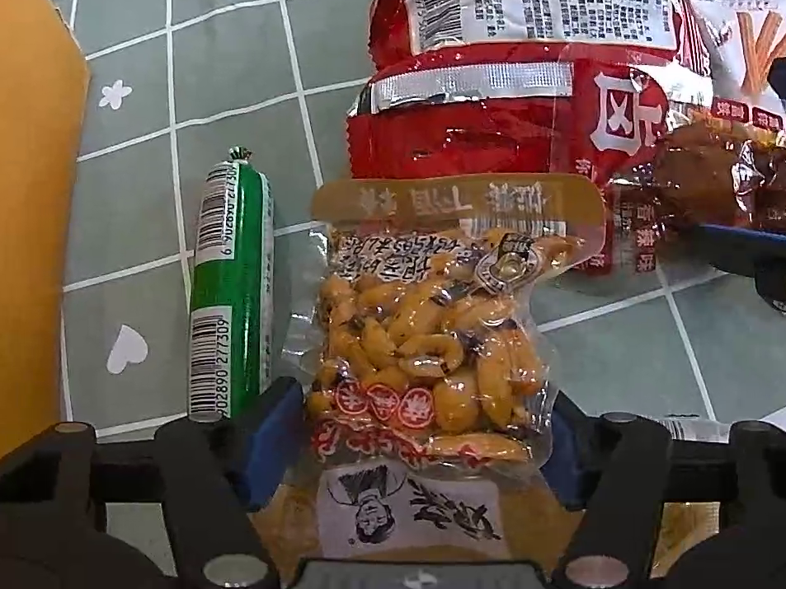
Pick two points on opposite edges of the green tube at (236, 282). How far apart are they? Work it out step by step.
Actual span ≈ 2.2 cm
Opposite edges: (191, 281), (271, 283)
Apparent span = √((271 - 191)² + (283 - 281)²) = 80 px
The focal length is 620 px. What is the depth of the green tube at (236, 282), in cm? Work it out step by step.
Distance from the camera = focal length · actual span / apparent span = 620 · 2.2 / 80 = 17.1 cm
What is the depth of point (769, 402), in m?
0.165
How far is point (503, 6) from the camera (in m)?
0.169
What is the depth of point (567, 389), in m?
0.168
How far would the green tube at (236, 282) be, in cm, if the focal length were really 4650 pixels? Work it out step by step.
Distance from the camera = focal length · actual span / apparent span = 4650 · 2.2 / 80 = 127.9 cm
